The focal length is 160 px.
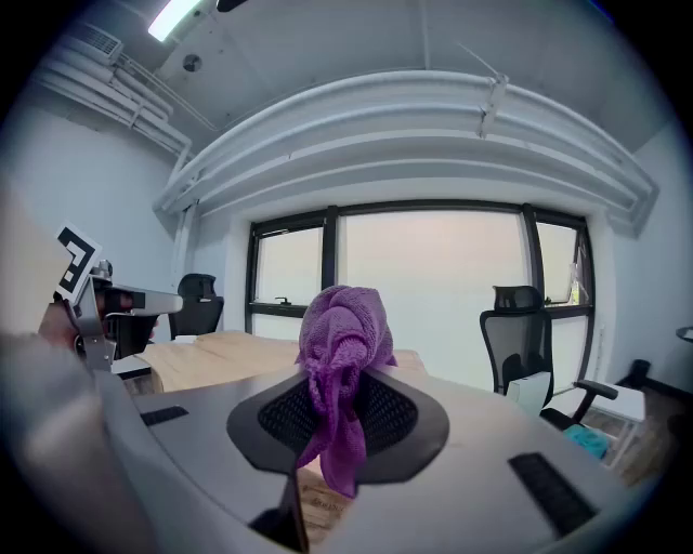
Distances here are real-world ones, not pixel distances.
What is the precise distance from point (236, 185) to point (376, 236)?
51.73 inches

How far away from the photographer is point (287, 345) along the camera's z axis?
0.90m

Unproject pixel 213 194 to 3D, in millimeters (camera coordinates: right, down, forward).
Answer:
(-1290, -858, 1248)

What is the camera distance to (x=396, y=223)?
3.967 feet

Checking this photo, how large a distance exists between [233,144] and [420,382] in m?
1.39

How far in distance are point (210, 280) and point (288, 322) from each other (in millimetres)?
734

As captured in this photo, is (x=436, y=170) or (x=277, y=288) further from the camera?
(x=277, y=288)

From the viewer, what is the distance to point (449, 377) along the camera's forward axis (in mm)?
1004

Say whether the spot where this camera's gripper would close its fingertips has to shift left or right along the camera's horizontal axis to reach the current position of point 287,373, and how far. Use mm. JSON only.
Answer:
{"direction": "left", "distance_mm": 24}

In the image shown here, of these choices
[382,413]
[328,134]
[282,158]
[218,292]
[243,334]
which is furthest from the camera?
[218,292]

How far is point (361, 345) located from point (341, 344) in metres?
0.01

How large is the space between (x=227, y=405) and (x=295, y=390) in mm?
32

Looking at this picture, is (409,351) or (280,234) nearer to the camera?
(409,351)

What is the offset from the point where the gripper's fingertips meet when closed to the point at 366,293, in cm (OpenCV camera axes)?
(2.2, -4.4, 0.4)

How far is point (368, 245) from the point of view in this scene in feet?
4.16

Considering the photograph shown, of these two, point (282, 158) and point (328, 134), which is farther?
point (282, 158)

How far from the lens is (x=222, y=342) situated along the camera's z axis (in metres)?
0.83

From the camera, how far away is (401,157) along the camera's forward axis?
88.6 centimetres

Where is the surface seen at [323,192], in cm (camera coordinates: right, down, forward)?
(-14.9, -62.3, 105.6)

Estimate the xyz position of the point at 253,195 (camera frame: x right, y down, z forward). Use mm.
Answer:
(-789, -747, 1224)

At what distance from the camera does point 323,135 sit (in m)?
0.77

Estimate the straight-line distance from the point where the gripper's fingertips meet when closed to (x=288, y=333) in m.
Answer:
1.42

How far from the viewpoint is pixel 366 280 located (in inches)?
49.41

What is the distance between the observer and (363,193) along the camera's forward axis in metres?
1.07

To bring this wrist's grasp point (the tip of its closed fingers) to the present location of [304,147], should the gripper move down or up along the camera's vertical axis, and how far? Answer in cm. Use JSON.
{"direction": "up", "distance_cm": 89.1}

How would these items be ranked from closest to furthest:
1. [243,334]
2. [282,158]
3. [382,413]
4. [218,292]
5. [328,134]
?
1. [382,413]
2. [328,134]
3. [282,158]
4. [243,334]
5. [218,292]

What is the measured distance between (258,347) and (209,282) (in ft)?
2.33
